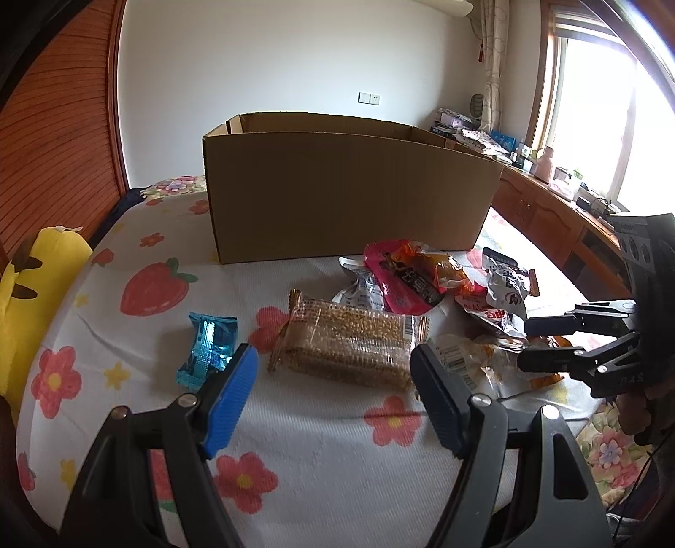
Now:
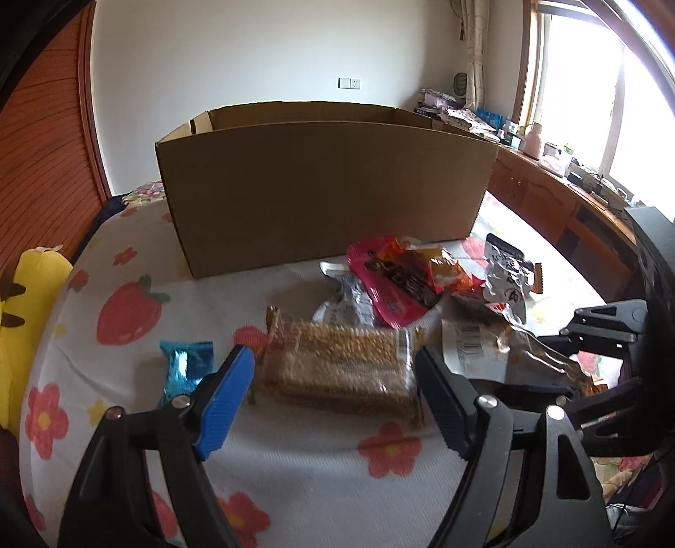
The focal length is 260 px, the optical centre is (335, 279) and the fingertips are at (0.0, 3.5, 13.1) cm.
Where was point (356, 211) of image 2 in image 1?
[374, 216]
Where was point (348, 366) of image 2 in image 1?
[360, 340]
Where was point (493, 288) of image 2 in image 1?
[494, 294]
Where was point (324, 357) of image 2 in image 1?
[340, 332]
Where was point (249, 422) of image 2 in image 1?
[266, 388]
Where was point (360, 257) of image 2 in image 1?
[375, 256]
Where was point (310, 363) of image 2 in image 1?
[328, 335]
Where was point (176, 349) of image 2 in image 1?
[205, 319]
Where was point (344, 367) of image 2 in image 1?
[357, 341]
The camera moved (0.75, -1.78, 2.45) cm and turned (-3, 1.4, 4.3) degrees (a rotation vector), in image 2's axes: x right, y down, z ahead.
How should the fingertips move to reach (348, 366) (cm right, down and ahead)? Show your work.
In image 1: (360, 340)
Lens distortion: small
With the camera's turn undone = (360, 340) rotated by (3, -1.4, -4.3) degrees = (357, 324)
Disparity in y = 324 - 366 = -42 px
Pixels from centre = 324 - 279 = 45 px
Depth = (focal length * move down - pixels from centre * move ahead) / disparity = (260 * (-1.78) - 45 * 2.45) / (-42) = (-462.8 - 110.25) / (-42) = -573.05 / (-42) = 13.6 cm
Right of the camera ~ 0.7 cm
Down from the camera ~ 4.7 cm
From the fingertips = (right, down, depth) - fingertips = (0.7, 4.7, 13.6) - (0.0, 3.5, 13.1) = (0.7, 1.2, 0.5) cm
Between the fingers? maybe
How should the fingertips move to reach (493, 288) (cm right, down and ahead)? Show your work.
In image 1: (494, 294)
Lens distortion: too large to triangulate
Estimated depth ~ 19.1 cm
Right of the camera ~ 13.4 cm
Down from the camera ~ 0.7 cm
From the fingertips = (right, down, depth) - fingertips = (13.4, 0.7, 19.1) - (0.0, 3.5, 13.1) = (13.4, -2.8, 6.0) cm
Between the fingers? no
